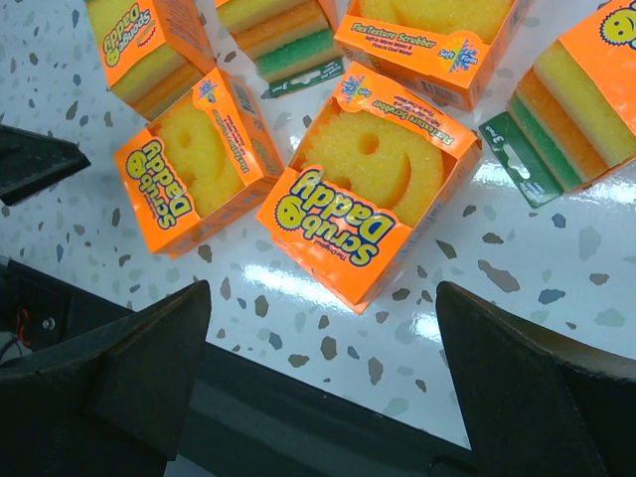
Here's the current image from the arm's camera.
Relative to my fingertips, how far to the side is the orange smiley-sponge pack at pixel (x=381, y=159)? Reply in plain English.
The horizontal offset in the image from the tool tip to the orange smiley-sponge pack at pixel (x=381, y=159) is 38mm to the right.

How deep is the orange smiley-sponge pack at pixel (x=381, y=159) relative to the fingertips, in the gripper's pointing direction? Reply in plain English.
Looking down the gripper's axis, the fingertips are behind the orange smiley-sponge pack at pixel (x=381, y=159) by 128mm.

